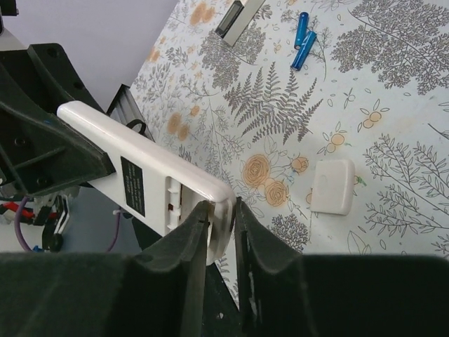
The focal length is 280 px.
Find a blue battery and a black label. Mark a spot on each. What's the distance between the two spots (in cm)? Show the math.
Blue battery: pixel (307, 42), depth ~ 30.3 cm
Black label: pixel (133, 177), depth ~ 15.1 cm
Difference across the image ~ 20.3 cm
Depth difference = 30.3 - 15.1 = 15.2 cm
Straight-line distance = sqrt(difference across the image**2 + depth difference**2) = sqrt(20.3**2 + 15.2**2) = 25.4 cm
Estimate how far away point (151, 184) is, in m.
0.144
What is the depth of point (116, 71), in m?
0.651
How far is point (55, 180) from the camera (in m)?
0.192
